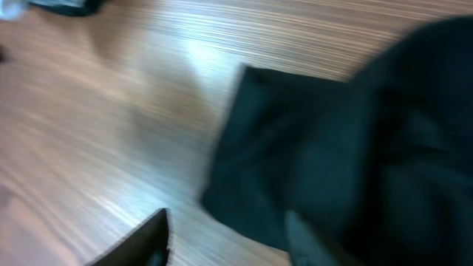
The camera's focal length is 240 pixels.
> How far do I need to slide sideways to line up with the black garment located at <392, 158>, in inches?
right: 4.8
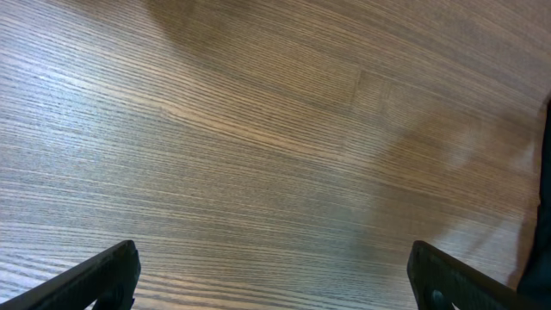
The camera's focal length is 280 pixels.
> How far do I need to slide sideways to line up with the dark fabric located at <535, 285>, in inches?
right: 12.7
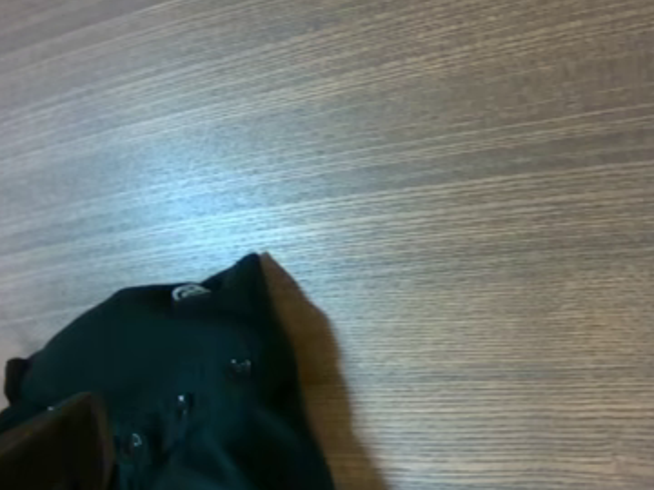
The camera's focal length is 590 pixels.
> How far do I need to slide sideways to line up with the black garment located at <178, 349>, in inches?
left: 4.7
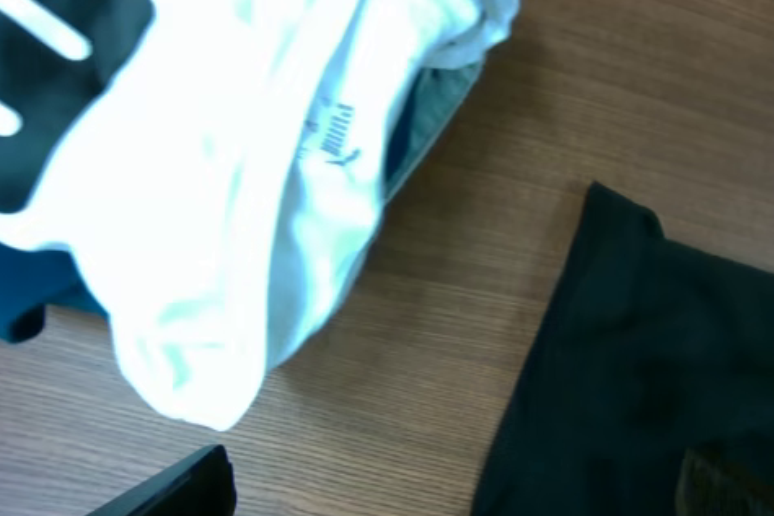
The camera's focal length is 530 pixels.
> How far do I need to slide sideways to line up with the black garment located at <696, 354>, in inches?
right: 5.5
